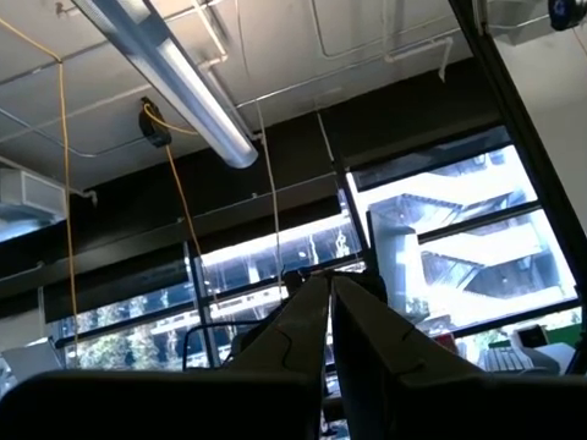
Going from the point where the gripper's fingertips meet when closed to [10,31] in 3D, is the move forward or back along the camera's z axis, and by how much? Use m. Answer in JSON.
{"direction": "forward", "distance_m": 1.849}

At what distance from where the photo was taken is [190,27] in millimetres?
2174

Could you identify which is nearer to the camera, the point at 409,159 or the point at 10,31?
the point at 10,31

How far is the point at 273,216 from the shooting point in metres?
3.292

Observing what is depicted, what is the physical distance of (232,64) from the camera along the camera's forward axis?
2517 millimetres

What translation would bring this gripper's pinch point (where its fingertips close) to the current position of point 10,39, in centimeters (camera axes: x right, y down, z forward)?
(-144.7, -93.5, 189.2)

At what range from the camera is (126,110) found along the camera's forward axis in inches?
105.69

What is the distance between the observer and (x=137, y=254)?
3348 millimetres

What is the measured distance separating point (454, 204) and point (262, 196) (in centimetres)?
153.2

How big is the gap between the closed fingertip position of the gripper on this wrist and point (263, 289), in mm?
3208

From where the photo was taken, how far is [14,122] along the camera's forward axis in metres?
2.492

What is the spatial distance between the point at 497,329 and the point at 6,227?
3.728 m

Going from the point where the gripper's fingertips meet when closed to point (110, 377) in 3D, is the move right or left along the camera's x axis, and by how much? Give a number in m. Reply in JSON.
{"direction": "left", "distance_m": 0.027}

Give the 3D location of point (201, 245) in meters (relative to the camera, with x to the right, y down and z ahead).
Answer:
(-0.787, 0.214, 3.375)

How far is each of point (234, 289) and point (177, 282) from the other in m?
0.493

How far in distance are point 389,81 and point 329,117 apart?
1.787ft

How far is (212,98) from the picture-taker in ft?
6.643

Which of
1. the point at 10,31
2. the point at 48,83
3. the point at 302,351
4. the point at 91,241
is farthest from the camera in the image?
the point at 91,241

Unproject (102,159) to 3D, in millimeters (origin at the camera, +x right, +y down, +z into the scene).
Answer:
(-1502, -474, 3101)

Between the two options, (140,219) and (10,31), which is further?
(140,219)

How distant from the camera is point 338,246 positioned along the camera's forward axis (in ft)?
10.593

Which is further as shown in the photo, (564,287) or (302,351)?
(564,287)

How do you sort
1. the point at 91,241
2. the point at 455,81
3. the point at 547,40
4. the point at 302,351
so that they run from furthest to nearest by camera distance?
the point at 91,241, the point at 455,81, the point at 547,40, the point at 302,351

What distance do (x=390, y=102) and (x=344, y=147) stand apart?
0.527 m

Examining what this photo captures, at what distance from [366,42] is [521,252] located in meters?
1.945

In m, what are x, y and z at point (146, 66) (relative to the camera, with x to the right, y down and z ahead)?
(-0.614, -0.639, 1.649)

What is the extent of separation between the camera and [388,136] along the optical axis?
10.339ft
